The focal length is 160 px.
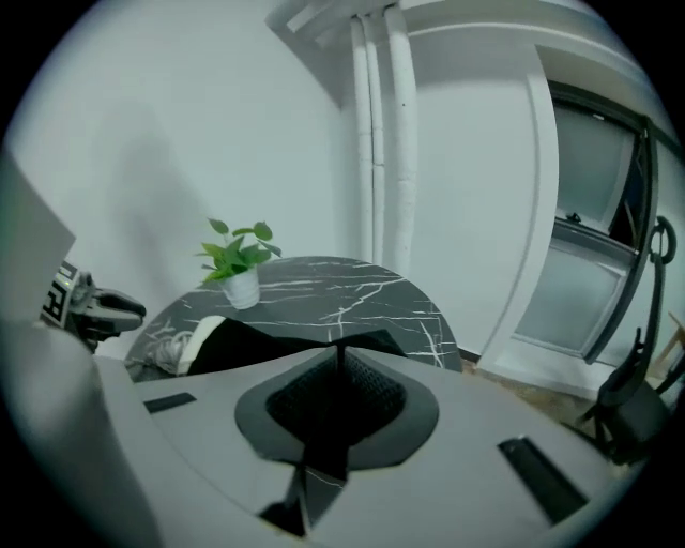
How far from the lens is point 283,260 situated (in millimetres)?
691

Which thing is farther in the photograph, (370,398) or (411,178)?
(411,178)

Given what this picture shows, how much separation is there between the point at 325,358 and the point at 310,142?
39.25 inches

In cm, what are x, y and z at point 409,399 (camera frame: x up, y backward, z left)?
(-5.2, -5.3, -2.7)

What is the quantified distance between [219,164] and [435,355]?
0.868m

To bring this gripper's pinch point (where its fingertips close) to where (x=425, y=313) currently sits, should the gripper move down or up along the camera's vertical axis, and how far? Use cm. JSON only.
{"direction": "down", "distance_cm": 3.7}

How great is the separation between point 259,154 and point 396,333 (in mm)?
826

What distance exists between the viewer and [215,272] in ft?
1.018

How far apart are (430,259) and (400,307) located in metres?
0.500

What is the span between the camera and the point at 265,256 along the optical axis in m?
0.412

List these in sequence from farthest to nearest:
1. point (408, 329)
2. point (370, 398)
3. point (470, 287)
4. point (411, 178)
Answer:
point (470, 287) > point (411, 178) > point (408, 329) > point (370, 398)

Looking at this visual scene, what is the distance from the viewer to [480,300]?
688 mm

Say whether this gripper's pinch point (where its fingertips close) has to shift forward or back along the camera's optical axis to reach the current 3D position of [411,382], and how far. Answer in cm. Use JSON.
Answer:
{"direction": "back", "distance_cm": 4.2}

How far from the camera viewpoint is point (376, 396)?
0.259ft

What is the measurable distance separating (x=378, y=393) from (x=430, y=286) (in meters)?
0.834

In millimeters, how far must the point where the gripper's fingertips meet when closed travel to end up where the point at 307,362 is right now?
26

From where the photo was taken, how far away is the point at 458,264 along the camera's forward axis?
67.9cm

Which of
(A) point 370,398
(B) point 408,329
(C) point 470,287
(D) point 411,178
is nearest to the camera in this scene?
(A) point 370,398

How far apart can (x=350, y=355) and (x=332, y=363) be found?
1.3 centimetres

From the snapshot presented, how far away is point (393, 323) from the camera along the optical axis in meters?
0.310

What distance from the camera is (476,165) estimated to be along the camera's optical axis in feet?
1.597

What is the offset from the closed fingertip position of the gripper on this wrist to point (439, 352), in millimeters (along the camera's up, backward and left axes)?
(-83, -126, -171)

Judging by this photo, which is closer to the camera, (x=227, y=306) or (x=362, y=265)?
(x=227, y=306)

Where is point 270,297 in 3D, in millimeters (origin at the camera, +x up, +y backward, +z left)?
(-69, -426, 199)

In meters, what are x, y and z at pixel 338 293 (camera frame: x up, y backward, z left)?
(-0.058, -0.426, 0.008)

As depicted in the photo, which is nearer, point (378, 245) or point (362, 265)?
point (362, 265)

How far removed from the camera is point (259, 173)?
600 millimetres
